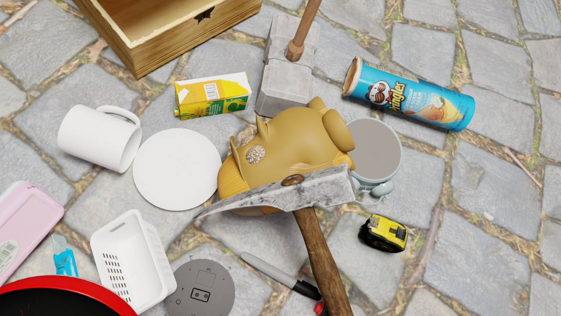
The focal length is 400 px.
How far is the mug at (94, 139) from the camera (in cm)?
60.3
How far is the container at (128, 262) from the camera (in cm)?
53.5
